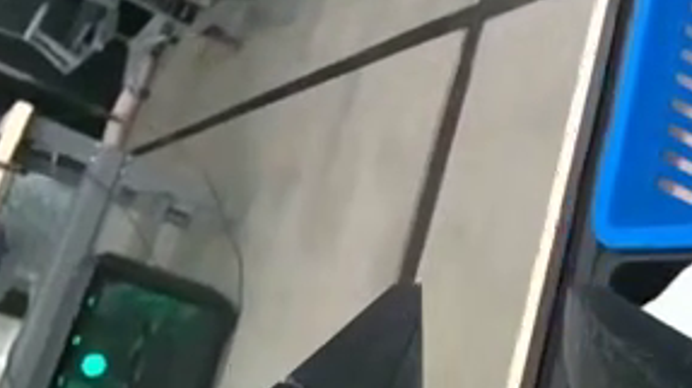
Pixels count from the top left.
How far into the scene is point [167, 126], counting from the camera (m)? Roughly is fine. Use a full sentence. The depth of point [167, 126] is 4.3 m.
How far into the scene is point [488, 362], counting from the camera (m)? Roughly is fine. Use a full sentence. The depth of point [488, 362] is 1.6 m.
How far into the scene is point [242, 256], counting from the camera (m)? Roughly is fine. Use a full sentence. The depth of point [242, 256] is 2.8 m.
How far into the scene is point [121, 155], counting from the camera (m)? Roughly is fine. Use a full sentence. The depth of point [121, 155] is 3.0 m.
